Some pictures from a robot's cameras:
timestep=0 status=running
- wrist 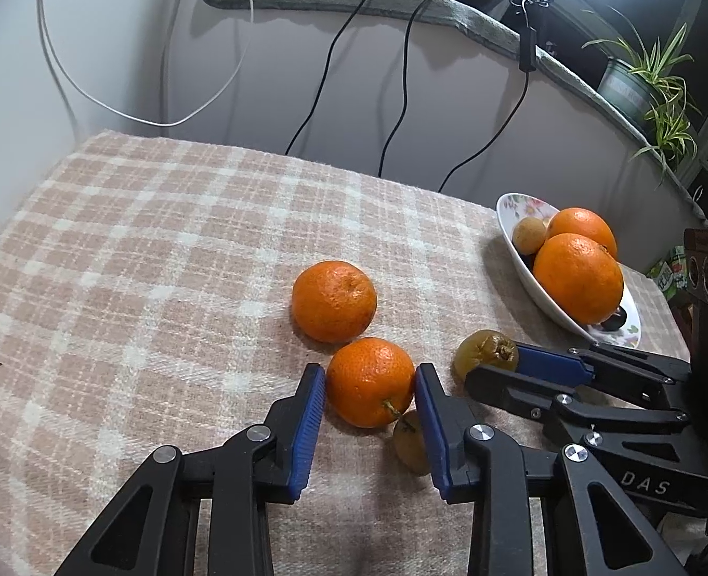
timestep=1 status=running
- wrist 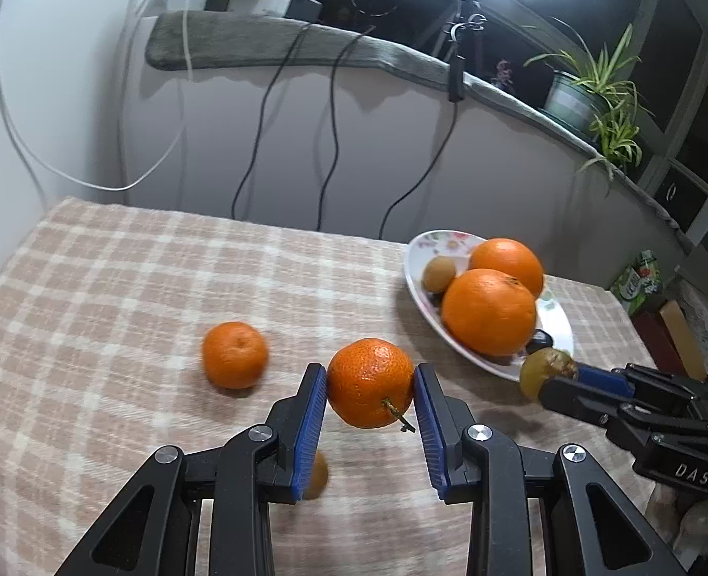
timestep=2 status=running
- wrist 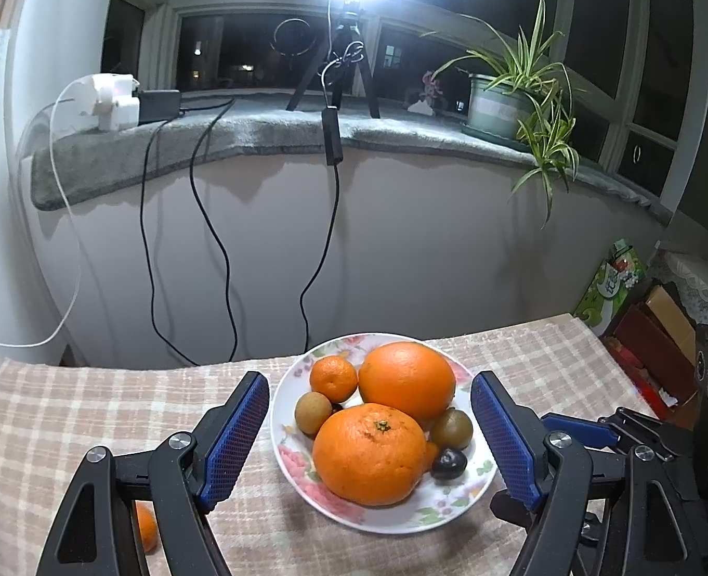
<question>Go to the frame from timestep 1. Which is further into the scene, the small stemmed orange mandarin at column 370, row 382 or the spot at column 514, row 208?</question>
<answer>spot at column 514, row 208</answer>
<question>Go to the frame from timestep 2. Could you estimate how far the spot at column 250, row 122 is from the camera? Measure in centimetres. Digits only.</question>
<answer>31.0</answer>
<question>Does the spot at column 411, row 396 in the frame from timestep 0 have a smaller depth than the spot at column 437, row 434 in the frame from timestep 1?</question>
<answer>No</answer>
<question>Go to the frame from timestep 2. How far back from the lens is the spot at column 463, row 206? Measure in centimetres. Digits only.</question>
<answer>45.8</answer>
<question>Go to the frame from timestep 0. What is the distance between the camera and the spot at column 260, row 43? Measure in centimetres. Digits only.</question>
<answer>29.8</answer>
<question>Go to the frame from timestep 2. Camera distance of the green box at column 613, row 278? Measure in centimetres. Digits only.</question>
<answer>62.3</answer>
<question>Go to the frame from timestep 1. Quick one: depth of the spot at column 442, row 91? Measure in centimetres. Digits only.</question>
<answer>36.8</answer>
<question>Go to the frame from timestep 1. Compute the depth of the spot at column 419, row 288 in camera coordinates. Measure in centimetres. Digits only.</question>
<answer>24.6</answer>
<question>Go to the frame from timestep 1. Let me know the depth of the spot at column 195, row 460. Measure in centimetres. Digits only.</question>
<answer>7.0</answer>
